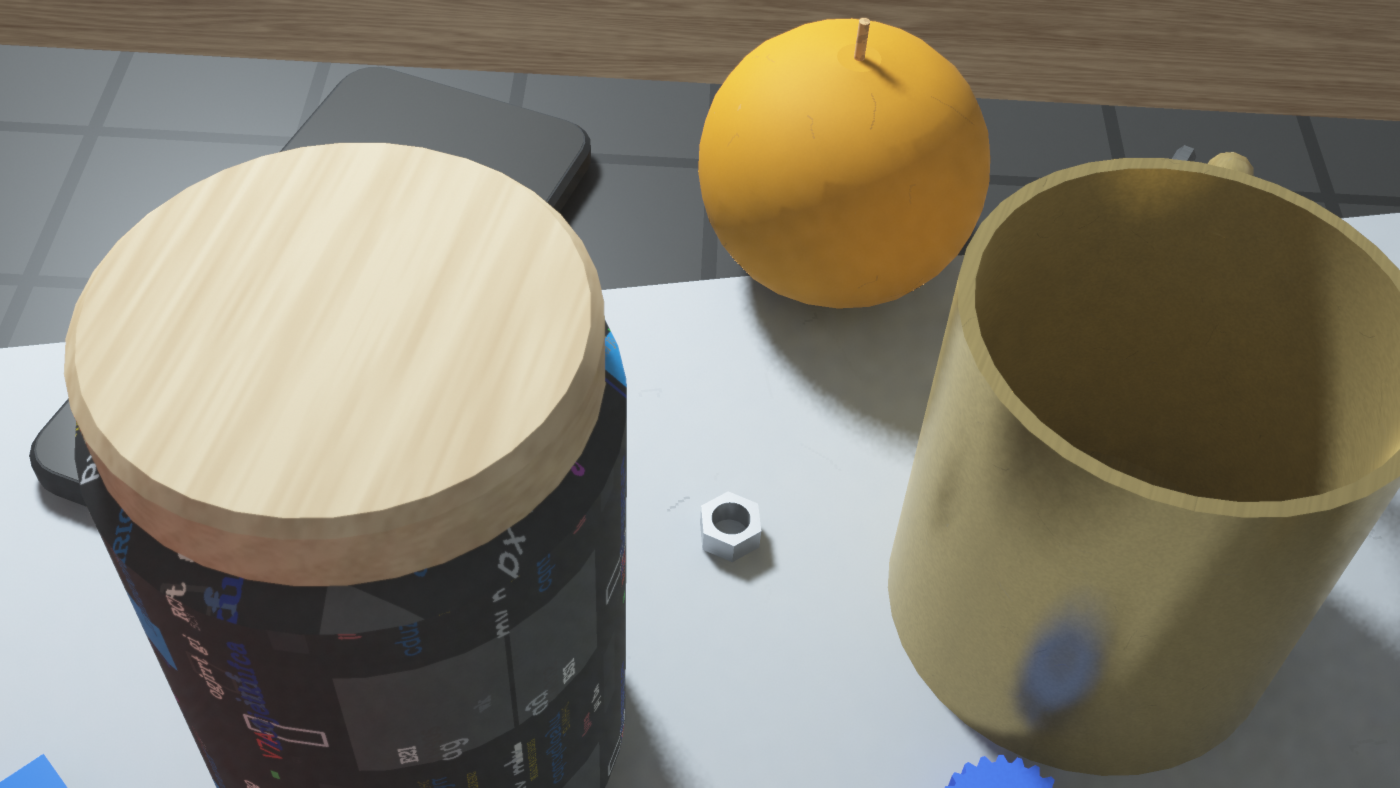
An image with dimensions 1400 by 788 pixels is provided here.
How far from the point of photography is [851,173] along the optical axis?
34.5cm

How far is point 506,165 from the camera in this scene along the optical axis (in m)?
0.41

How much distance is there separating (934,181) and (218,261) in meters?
0.18

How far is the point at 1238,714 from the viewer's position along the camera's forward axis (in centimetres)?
30.9

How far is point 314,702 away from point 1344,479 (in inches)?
7.77

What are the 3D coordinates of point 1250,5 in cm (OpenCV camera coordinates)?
(68.8, -48.5, 191.9)

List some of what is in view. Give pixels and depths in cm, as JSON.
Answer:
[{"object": "mug", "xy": [1166, 387], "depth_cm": 33.8}, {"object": "jar", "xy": [364, 471], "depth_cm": 20.2}]

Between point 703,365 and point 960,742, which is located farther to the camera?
point 703,365

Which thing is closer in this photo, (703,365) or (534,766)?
(534,766)

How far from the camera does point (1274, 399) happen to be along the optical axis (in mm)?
318

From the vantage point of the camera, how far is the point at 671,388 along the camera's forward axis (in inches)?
14.72

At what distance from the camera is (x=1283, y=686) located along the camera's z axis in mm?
328

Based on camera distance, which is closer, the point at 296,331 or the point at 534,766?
the point at 296,331

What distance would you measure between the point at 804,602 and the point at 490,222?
13.8 centimetres

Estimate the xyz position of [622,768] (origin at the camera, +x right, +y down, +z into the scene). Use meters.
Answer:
(-0.016, 0.076, 0.310)

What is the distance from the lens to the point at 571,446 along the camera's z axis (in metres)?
0.22

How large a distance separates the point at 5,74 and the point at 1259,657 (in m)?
0.37

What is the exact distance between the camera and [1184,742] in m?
0.31
